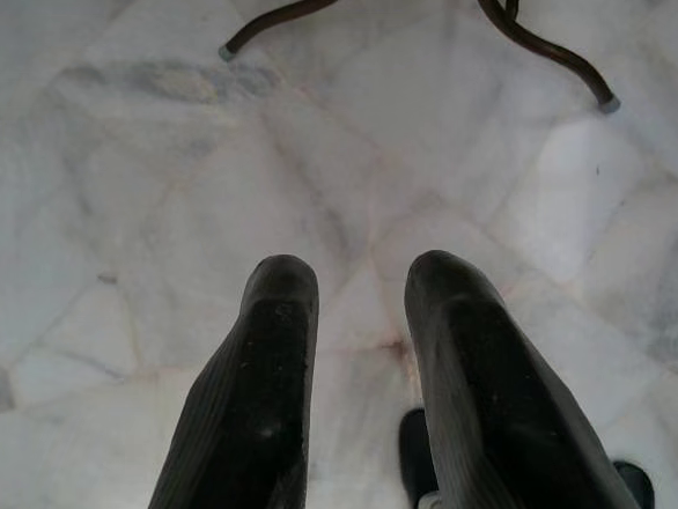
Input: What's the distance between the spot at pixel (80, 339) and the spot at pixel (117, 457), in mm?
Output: Estimated: 188mm.
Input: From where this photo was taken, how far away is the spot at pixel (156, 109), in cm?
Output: Approximately 81.9cm.
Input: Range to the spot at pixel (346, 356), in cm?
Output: Maybe 69.1cm.
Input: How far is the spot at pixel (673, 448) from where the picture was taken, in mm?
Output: Close to 649mm.
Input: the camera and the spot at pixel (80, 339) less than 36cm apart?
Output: No.
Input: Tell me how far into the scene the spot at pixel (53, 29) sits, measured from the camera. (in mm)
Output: The depth is 870mm.
